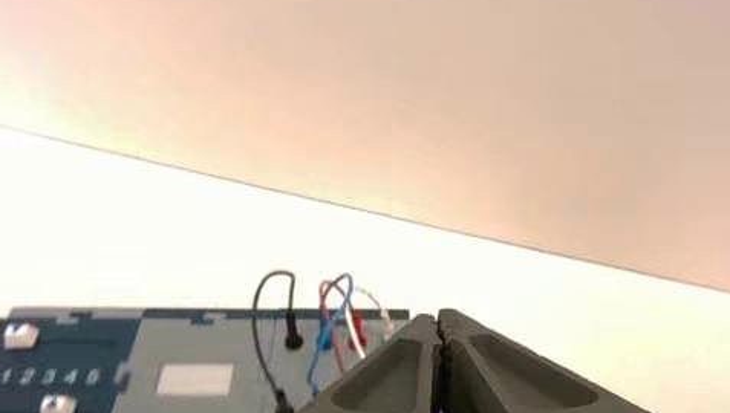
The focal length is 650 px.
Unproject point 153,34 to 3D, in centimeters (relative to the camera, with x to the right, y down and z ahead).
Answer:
(-19.9, -16.2, 62.9)

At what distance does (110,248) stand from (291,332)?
28.7 cm

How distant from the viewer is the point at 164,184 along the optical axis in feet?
2.394

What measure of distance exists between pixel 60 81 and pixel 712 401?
0.708 meters

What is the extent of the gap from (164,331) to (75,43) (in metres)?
0.353

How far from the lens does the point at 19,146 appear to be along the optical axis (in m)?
0.781

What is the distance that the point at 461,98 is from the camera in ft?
1.844

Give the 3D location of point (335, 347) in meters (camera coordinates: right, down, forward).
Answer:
(-0.020, 0.100, 0.456)

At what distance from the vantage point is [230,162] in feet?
2.333

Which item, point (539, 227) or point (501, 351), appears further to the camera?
point (539, 227)

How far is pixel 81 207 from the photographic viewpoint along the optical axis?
0.703 meters

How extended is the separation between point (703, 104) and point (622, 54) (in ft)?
0.247

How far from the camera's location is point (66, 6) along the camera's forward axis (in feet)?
2.105

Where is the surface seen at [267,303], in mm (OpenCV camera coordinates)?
(-90, 90, 604)

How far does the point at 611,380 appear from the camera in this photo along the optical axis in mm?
538

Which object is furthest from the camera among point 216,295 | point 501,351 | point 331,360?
point 216,295

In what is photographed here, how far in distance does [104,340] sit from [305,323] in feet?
0.465

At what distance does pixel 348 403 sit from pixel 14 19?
2.349 feet

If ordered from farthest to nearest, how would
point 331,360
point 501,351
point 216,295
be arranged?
point 216,295, point 331,360, point 501,351

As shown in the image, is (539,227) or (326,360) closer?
(326,360)

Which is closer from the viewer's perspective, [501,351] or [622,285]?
[501,351]

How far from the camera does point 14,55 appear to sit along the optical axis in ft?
2.334

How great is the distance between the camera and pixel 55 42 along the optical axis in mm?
677
